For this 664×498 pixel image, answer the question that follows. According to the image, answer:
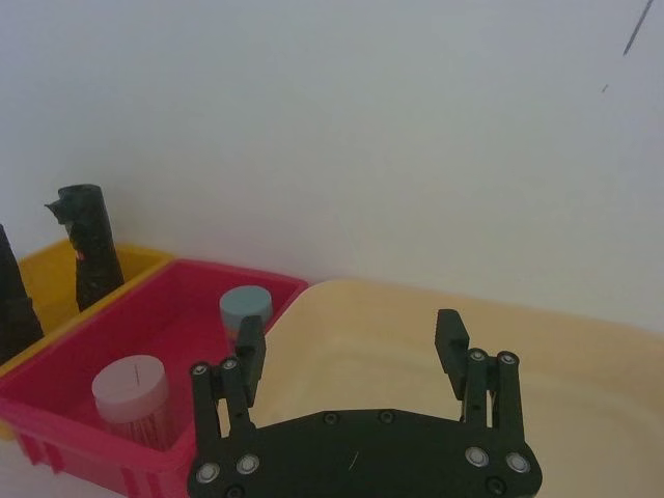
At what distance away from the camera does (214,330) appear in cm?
47.5

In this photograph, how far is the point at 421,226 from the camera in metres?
0.403

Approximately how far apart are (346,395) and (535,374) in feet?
0.614

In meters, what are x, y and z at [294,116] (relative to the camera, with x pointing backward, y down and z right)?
(-0.399, -0.130, -0.039)

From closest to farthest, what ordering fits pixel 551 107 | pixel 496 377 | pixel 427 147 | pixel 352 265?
pixel 496 377, pixel 551 107, pixel 427 147, pixel 352 265

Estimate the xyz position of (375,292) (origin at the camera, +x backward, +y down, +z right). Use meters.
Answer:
(-0.429, 0.045, 0.043)

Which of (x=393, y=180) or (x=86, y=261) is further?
(x=86, y=261)

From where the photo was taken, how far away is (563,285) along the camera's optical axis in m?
0.374

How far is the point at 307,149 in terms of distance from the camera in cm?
40.9

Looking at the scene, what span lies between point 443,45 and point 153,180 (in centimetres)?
35.5

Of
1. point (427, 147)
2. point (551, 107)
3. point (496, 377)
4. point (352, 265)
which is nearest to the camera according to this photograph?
point (496, 377)

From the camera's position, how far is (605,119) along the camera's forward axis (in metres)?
0.306

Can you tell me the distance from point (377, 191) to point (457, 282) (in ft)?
0.403

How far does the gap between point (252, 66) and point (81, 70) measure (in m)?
0.216

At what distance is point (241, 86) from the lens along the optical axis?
1.322 feet

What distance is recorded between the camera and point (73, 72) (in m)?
0.457

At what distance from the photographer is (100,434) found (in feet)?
0.882

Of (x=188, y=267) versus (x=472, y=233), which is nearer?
(x=472, y=233)

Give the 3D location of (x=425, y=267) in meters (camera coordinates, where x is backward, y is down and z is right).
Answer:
(-0.419, 0.019, 0.094)

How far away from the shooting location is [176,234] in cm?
51.1

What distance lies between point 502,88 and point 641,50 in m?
0.090

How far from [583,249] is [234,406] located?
0.338 m

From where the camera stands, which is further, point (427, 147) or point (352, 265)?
point (352, 265)
